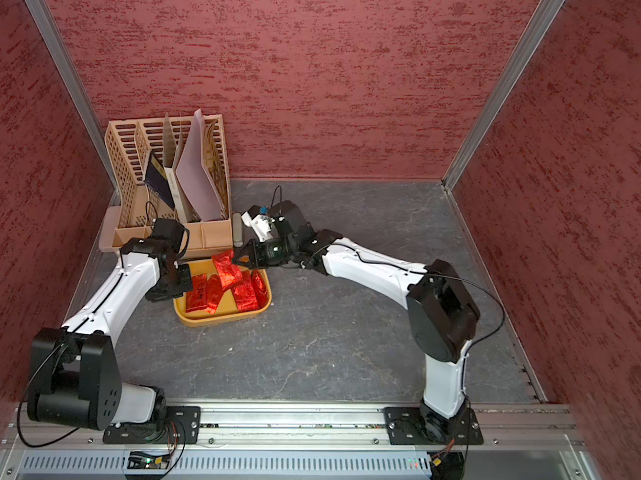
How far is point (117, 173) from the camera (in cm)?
104.0
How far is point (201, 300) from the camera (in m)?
0.880
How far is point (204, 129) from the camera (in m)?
0.959
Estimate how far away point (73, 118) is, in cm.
100.2
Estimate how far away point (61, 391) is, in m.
0.436
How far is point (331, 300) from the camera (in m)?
0.946
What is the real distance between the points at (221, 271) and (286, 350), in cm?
26.1
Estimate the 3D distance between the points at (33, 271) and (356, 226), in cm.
89.3
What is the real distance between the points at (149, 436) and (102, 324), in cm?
37.8
